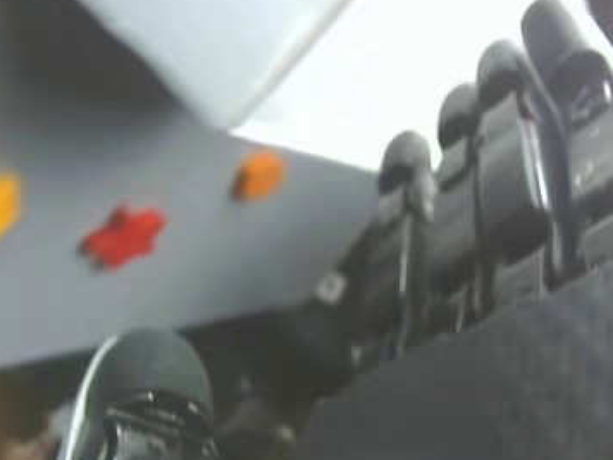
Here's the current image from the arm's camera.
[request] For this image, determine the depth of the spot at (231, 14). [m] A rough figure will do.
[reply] Roughly 0.20 m from the viewpoint.
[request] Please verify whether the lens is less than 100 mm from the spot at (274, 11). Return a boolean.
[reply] False
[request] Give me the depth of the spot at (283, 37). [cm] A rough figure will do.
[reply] The depth is 19 cm.
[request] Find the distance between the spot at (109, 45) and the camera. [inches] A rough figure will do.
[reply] It's 14 in away.
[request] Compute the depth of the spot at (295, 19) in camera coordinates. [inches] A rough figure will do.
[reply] Estimated at 7 in.
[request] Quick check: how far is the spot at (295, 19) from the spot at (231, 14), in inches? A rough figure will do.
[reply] Around 1 in, point to point.
